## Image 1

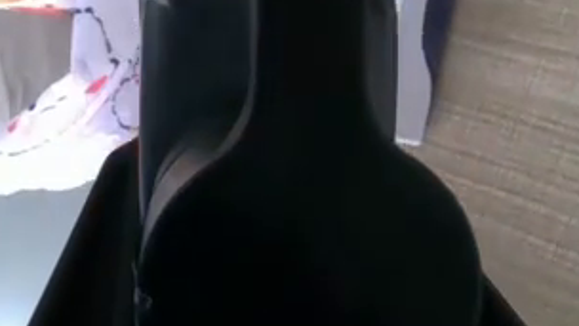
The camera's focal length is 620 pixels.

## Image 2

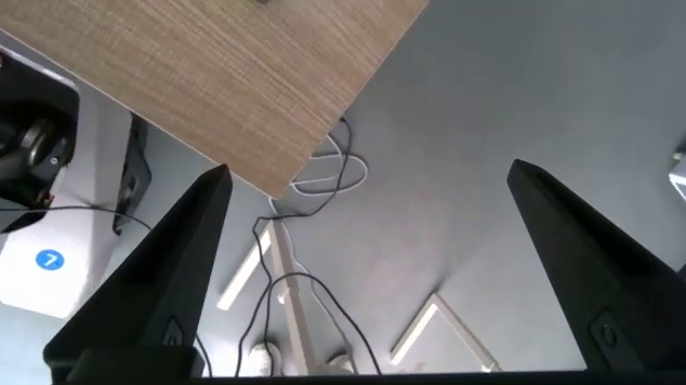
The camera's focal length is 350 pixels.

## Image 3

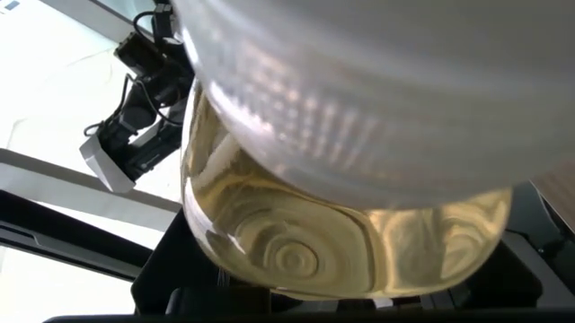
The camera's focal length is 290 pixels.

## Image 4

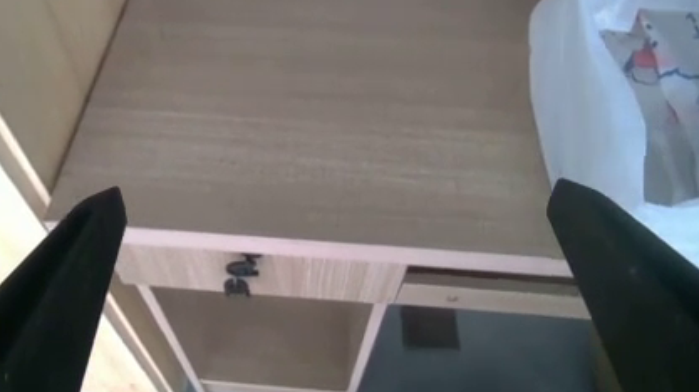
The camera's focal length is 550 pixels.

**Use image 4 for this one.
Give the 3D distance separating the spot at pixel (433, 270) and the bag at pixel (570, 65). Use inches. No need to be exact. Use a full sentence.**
As the crow flies, the spot at pixel (433, 270) to the bag at pixel (570, 65) is 8 inches.

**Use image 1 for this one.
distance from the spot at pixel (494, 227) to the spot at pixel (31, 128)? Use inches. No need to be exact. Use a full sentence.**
The distance of the spot at pixel (494, 227) from the spot at pixel (31, 128) is about 8 inches.

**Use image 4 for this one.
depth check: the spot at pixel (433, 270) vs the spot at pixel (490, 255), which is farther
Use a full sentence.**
When the spot at pixel (433, 270) and the spot at pixel (490, 255) are compared by camera distance, the farther is the spot at pixel (433, 270).

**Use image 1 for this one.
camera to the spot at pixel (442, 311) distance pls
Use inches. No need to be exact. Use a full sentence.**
The distance from the camera to the spot at pixel (442, 311) is 3 inches.

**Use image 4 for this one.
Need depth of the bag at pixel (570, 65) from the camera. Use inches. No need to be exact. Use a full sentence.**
The camera sees the bag at pixel (570, 65) at a depth of 18 inches.

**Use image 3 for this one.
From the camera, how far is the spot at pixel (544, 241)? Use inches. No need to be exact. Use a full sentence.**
Relative to the camera, the spot at pixel (544, 241) sits at a depth of 34 inches.

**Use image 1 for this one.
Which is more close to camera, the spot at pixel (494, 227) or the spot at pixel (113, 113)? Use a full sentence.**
Comparing how far the spot at pixel (494, 227) and the spot at pixel (113, 113) are from the camera, the nearer is the spot at pixel (494, 227).

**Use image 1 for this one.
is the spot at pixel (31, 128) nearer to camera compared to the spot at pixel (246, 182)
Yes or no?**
No

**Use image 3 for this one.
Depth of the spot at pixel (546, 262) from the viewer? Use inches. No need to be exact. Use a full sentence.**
Along the camera's viewing axis, the spot at pixel (546, 262) is 32 inches out.

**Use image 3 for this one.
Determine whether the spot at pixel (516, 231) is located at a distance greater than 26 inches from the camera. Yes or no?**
Yes

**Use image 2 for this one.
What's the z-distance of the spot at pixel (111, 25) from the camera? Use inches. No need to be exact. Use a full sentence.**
The distance between the lens and the spot at pixel (111, 25) is 8 inches.

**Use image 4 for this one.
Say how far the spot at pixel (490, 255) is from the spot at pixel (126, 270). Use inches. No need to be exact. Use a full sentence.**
The distance separating the spot at pixel (490, 255) and the spot at pixel (126, 270) is roughly 13 inches.

